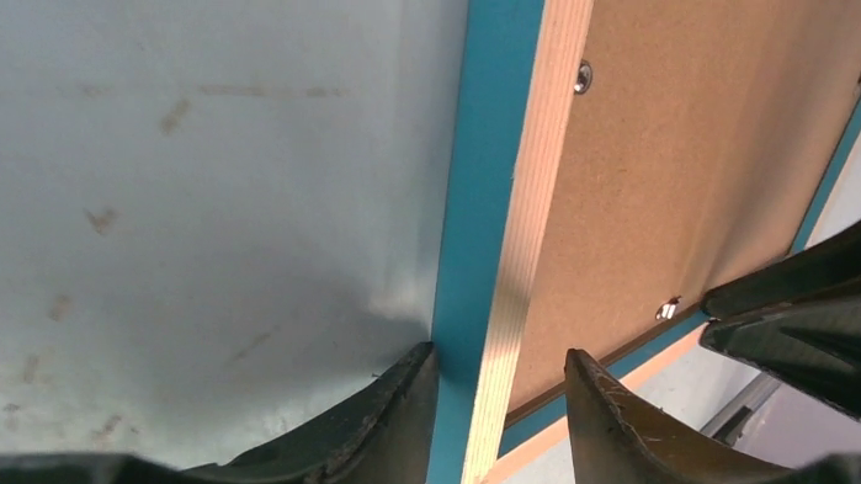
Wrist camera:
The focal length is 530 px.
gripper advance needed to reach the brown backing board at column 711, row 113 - 10.5 centimeters
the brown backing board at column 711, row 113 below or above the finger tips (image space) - Above
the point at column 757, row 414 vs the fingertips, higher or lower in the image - Lower
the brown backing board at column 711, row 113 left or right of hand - Right
